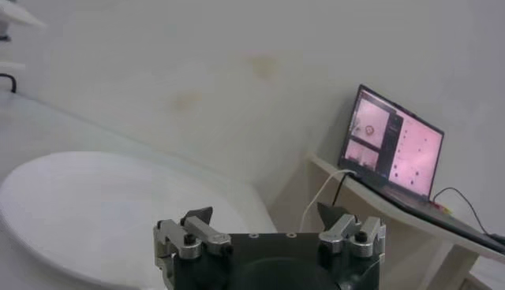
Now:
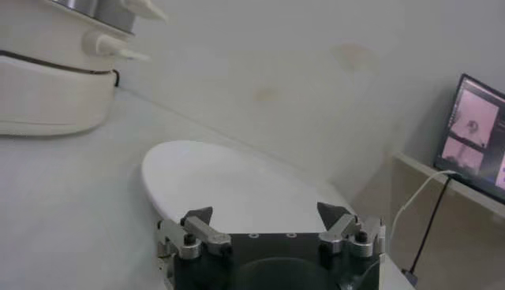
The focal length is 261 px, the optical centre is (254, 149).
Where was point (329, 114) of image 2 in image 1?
[246, 120]
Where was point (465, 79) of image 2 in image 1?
[362, 89]
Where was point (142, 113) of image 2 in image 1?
[40, 121]
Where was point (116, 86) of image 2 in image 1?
[13, 92]
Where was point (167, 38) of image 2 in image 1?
[72, 42]
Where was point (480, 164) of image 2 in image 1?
[376, 162]
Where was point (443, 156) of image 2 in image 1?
[346, 157]
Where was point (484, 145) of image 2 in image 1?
[379, 146]
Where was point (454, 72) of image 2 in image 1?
[354, 82]
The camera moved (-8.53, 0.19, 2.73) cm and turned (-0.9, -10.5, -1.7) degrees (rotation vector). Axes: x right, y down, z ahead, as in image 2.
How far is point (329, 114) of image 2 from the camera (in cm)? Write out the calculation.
Match in image 1: (246, 120)
Lens distortion: small
Without the rotation = (246, 120) rotated by (0.9, 10.5, 1.7) degrees = (295, 116)
Disparity in x = 295 − 329 = -34 px
Pixels from centre = 295 − 254 = 41 px
Depth = (focal length × move right − pixels from centre × move ahead) ÷ disparity = (261 × (-8.53) − 41 × 2.73) ÷ (-34) = (-2226.33 − 111.93) ÷ (-34) = -2338.26 ÷ (-34) = 68.8 cm
